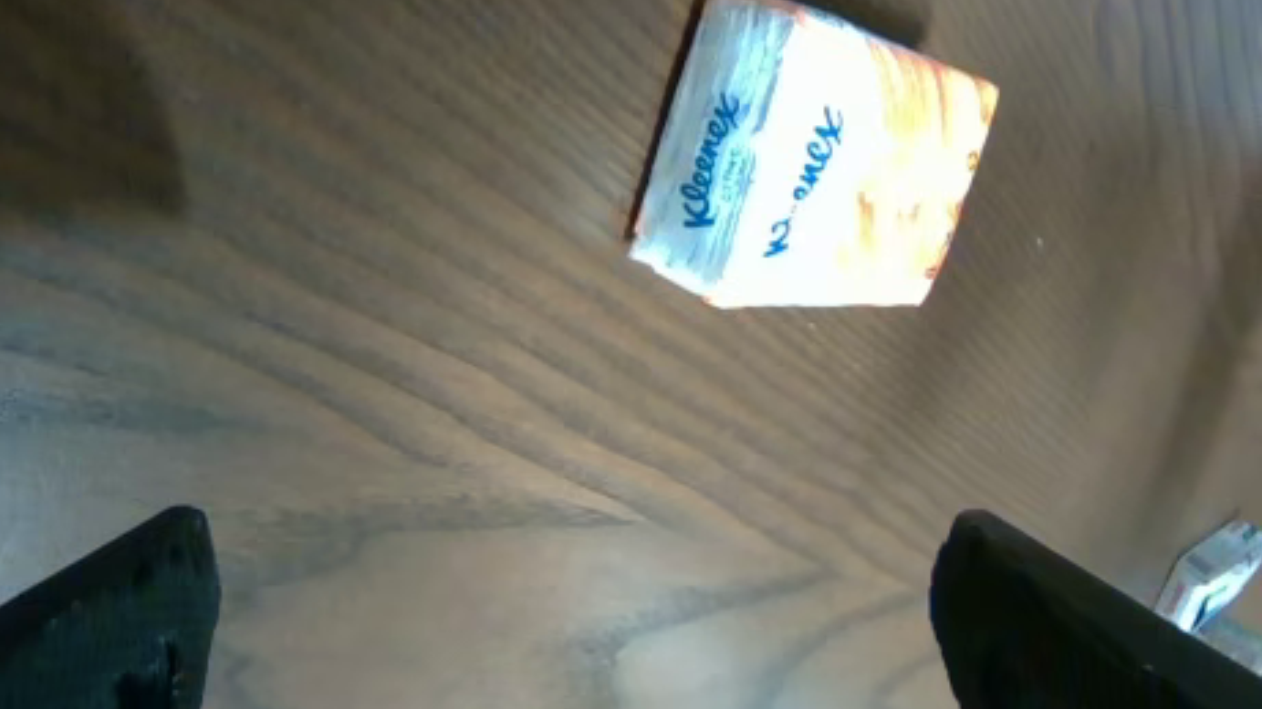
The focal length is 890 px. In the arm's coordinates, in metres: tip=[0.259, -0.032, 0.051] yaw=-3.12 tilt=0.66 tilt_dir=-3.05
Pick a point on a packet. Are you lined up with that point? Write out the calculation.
Packet: pixel (828, 127)
Where the gripper would land if it went straight down: (317, 329)
Gap right in the image ≈ 0.082 m
Gap up in the image ≈ 0.027 m
Image right, in the arm's axes = (cos(yaw), sin(yaw)) = (cos(-3.12), sin(-3.12)) = (-1.000, -0.022)
Image up, in the arm's axes = (-sin(yaw), cos(yaw)) = (0.022, -1.000)
Move = gap right * image right + gap up * image up = 0.082 * (-1.000, -0.022) + 0.027 * (0.022, -1.000) = (-0.081, -0.029) m
Goal = tip + move = (0.259, -0.032) + (-0.081, -0.029) = (0.178, -0.061) m
Length of the move = sqrt((-0.081)^2 + (-0.029)^2) = 0.086 m
Lined up (within 0.02 m)? 0.086 >= 0.02, so no
